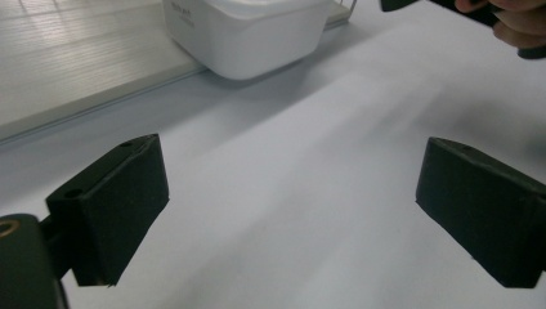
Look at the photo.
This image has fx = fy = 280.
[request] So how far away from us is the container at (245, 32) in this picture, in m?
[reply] The depth is 0.181 meters.
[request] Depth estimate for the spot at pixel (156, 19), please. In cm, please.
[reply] Approximately 25.9 centimeters.
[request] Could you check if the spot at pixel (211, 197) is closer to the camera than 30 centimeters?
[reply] Yes
